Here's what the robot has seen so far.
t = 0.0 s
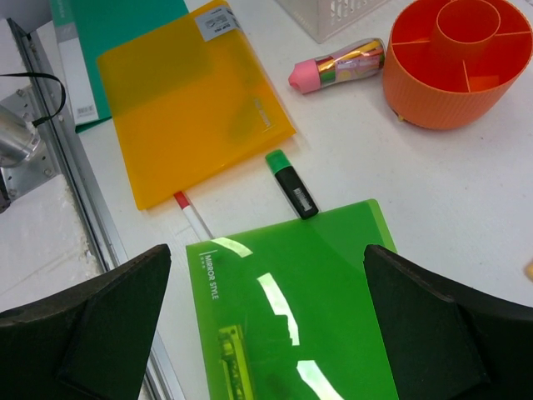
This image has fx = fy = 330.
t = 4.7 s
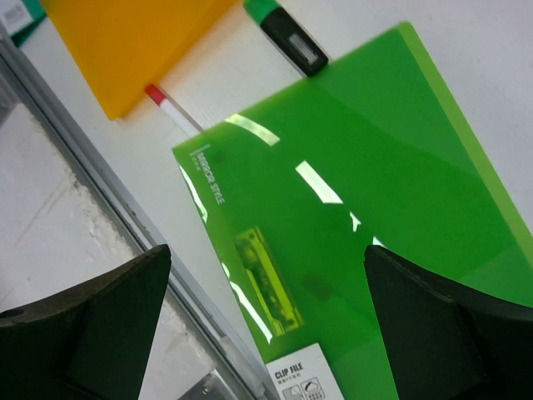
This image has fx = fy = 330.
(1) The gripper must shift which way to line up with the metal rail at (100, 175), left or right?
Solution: left
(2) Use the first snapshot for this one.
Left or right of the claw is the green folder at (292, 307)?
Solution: right
